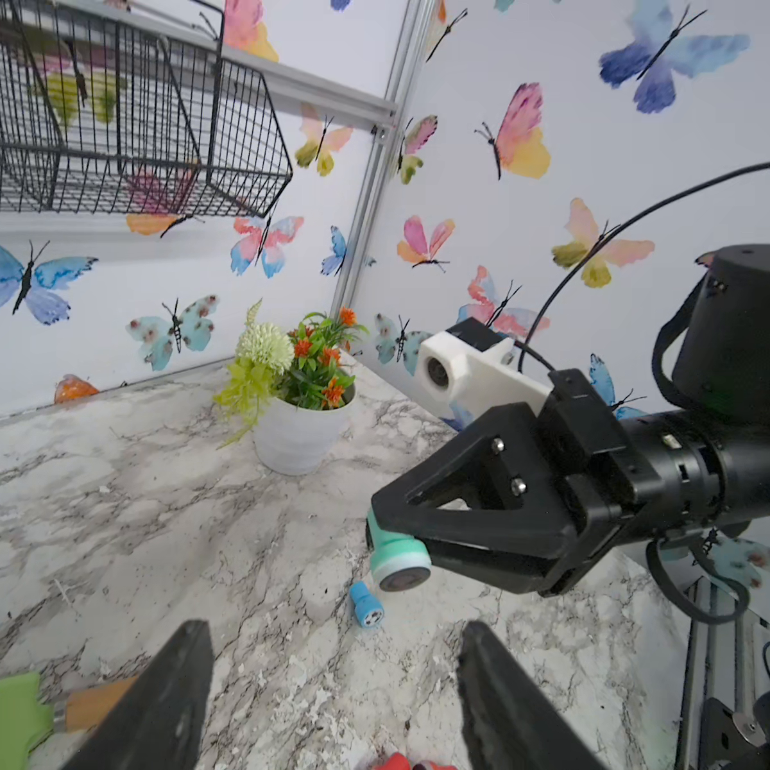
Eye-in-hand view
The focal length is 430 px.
Hey, is the hand aimed at the teal stamp at (397, 556) to within about 30 mm? Reply YES or NO.
Answer: NO
Please state the horizontal and vertical adjustment that aligns the gripper's axis with the green hand rake. Use millimeters. Just the number. Count right and down as positive.
Answer: (-220, +239)
What side-to-side motion aligns the claw with the small blue stamp at (364, 604)? Use millimeters. Just the number. Positive means right.
Answer: +35
How much approach distance remains between the fingertips and the green hand rake? Use millimeters. Just the number.
Answer: 108
How far is the small blue stamp at (364, 604) beyond where the jaws currently end, along the gripper axis? Use millimeters. Just the number.
Answer: 231
